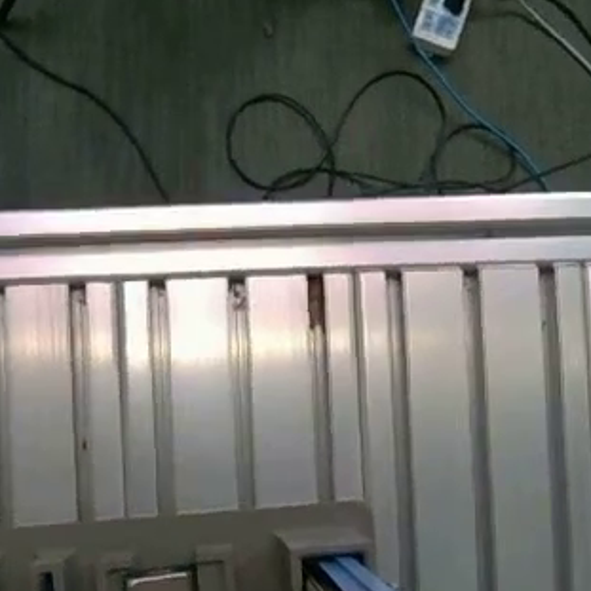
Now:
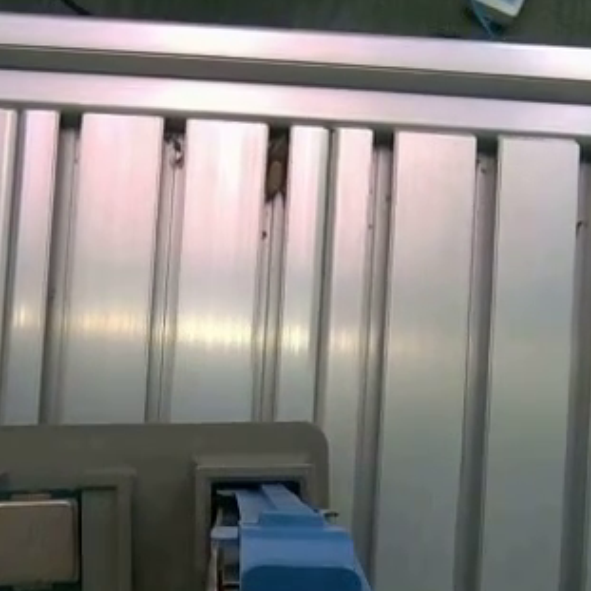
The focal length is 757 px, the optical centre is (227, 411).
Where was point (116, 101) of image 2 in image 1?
[191, 268]
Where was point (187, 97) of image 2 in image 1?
[244, 259]
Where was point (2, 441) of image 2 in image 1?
[132, 531]
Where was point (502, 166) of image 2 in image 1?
[483, 287]
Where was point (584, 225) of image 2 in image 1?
[547, 323]
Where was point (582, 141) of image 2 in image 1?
[539, 263]
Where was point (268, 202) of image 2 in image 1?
[311, 330]
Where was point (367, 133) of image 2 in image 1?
[381, 274]
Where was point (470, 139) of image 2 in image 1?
[457, 271]
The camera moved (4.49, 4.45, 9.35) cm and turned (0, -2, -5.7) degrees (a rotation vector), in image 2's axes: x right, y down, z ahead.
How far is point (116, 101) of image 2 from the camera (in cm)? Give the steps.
Same point in image 1: (191, 268)
Lens distortion: small
Corrected for the turn = (191, 268) rotated by (0, 2, 5.7) degrees = (232, 267)
Disparity in y = 267 - 101 = 166 px
Pixels from centre = 267 - 411 = -144 px
Depth = (focal length × move down - pixels from centre × move ahead) / disparity = (757 × 4.45 - (-144) × 9.35) / 166 = (3368.65 - (-1346.4)) / 166 = 4715.05 / 166 = 28.4 cm
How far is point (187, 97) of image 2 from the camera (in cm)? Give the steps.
Same point in image 1: (244, 259)
Lens distortion: small
Corrected for the turn = (244, 259) rotated by (0, 2, 5.7) degrees = (285, 262)
Disparity in y = 262 - 97 = 165 px
Pixels from centre = 262 - 411 = -149 px
Depth = (focal length × move down - pixels from centre × move ahead) / disparity = (757 × 4.45 - (-149) × 9.35) / 165 = (3368.65 - (-1393.15)) / 165 = 4761.8 / 165 = 28.9 cm
